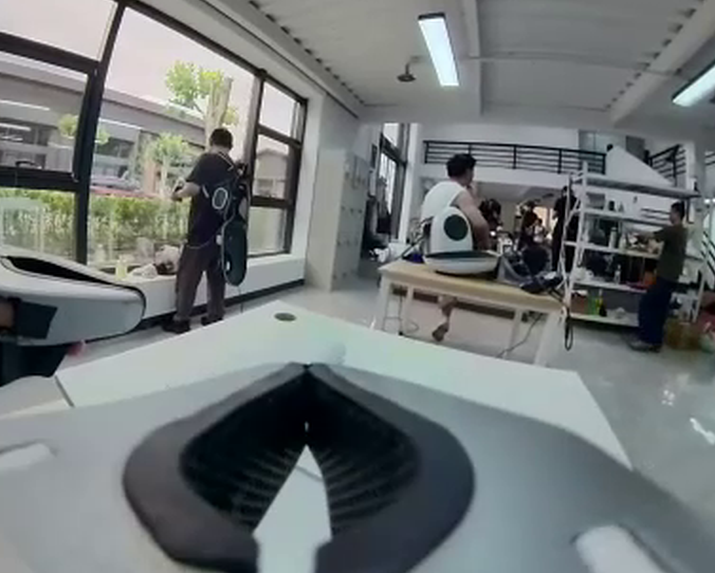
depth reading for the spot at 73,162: 1.24 m.
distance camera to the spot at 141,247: 1.98 m.
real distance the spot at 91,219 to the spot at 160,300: 0.82 m.
